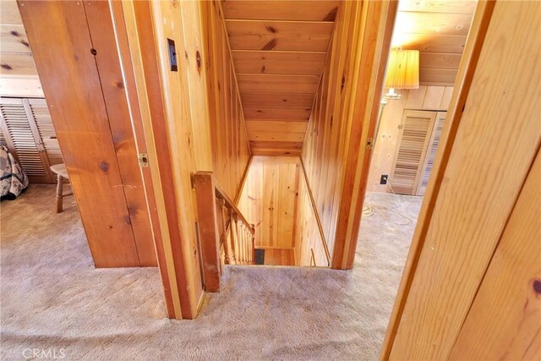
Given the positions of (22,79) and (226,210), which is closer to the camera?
(226,210)

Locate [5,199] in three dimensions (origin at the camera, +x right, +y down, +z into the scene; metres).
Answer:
(-2.91, 0.21, 2.65)

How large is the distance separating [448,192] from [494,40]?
297 millimetres

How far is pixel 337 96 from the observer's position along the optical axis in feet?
5.49

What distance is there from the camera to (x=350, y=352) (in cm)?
118

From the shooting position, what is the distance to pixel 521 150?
0.39 m

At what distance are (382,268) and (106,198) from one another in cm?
192

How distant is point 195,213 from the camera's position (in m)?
1.29

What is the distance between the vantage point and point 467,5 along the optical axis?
5.94 feet

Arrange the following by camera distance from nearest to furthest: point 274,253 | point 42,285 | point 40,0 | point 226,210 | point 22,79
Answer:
point 40,0 < point 42,285 < point 226,210 < point 22,79 < point 274,253

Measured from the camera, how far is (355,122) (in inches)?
52.7

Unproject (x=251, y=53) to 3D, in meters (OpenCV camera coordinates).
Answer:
(-0.16, -1.09, 2.08)

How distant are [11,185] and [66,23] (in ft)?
8.48

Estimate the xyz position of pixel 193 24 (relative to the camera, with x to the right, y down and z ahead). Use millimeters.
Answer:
(-394, -796, 1230)

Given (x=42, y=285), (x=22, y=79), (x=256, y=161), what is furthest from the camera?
(x=256, y=161)

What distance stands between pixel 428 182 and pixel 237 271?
137 centimetres

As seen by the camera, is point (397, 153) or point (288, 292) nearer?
point (288, 292)

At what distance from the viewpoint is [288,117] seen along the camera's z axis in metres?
2.94

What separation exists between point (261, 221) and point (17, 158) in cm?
350

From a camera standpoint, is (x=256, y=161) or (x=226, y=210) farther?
(x=256, y=161)

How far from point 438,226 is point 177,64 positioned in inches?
42.4

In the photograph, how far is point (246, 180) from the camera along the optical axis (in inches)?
150

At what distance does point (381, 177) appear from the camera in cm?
309
